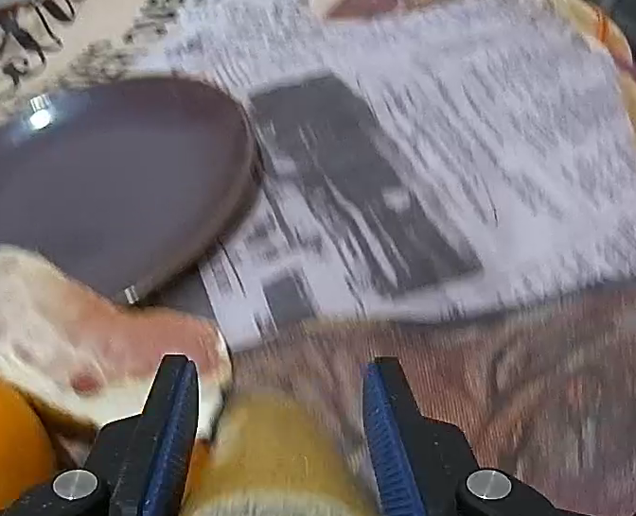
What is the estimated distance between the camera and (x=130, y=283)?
8.89 inches

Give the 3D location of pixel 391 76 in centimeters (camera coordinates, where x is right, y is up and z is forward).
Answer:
(4.4, 10.5, 32.8)

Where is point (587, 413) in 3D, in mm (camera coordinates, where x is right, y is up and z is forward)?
(99, -57, 193)

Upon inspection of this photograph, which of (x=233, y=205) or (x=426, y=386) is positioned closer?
(x=426, y=386)

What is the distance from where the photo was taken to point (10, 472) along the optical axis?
5.64 inches

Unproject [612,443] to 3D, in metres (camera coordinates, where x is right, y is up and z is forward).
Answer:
(0.106, -0.067, 0.183)

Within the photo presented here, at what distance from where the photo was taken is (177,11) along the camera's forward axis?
50.0cm

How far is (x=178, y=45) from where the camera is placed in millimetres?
442

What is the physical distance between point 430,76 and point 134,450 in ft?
0.950

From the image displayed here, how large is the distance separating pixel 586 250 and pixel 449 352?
8.9 cm

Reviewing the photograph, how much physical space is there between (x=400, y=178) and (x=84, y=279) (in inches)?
6.00

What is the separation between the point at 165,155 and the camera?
11.66 inches

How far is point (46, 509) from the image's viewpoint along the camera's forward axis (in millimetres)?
67

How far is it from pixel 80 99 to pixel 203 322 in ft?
0.667

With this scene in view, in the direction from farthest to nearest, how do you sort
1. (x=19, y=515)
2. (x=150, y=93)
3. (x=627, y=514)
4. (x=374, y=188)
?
1. (x=150, y=93)
2. (x=374, y=188)
3. (x=627, y=514)
4. (x=19, y=515)

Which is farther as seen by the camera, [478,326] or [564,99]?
[564,99]

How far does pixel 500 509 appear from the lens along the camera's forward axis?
0.236 feet

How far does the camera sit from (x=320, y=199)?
26.3 centimetres

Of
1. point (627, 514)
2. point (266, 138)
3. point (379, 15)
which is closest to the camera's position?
point (627, 514)

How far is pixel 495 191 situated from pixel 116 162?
7.78 inches

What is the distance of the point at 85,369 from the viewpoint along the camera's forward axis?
0.599 feet

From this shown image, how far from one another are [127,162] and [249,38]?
154 mm

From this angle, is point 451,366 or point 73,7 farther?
point 73,7
